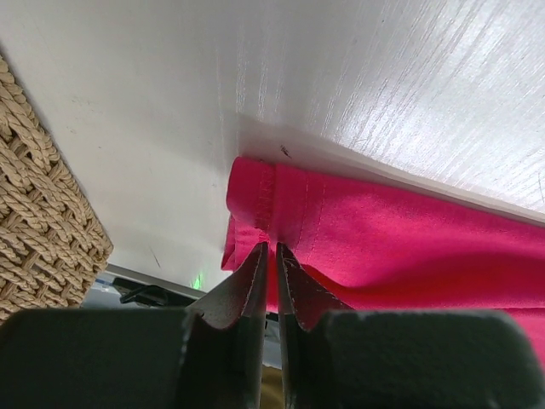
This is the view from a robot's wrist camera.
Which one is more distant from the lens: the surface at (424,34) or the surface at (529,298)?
the surface at (529,298)
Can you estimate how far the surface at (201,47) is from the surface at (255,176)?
around 5.2 cm
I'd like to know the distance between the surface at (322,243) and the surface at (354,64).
around 7.8 cm
